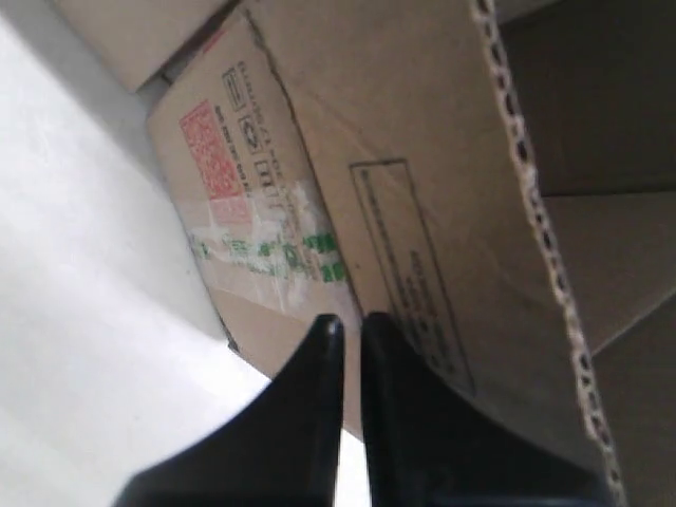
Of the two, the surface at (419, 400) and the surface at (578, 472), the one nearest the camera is the surface at (578, 472).
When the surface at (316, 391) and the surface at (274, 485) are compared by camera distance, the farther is the surface at (316, 391).
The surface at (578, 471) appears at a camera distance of 57 millimeters.
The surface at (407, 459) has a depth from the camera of 61 millimeters.
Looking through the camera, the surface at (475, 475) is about 56 millimeters away.
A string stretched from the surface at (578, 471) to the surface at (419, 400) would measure 25 millimeters.
